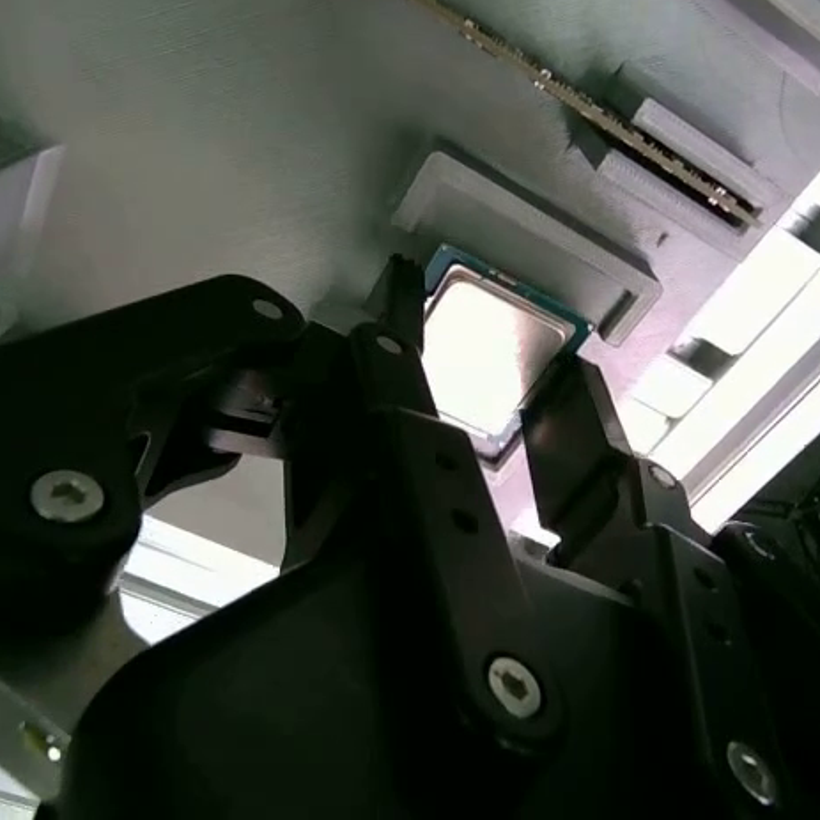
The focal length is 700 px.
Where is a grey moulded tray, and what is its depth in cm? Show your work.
Pixel: (461, 204)
Opposite edges: (413, 182), (648, 310)
Apparent size = √((648 - 413)² + (310 - 182)²) = 268 px
Actual size ≈ 5.8 cm
Depth = focal length × actual size / apparent size = 700 × 5.8 / 268 = 15.1 cm
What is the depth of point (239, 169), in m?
0.15
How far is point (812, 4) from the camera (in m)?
0.11
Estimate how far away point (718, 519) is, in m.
0.21
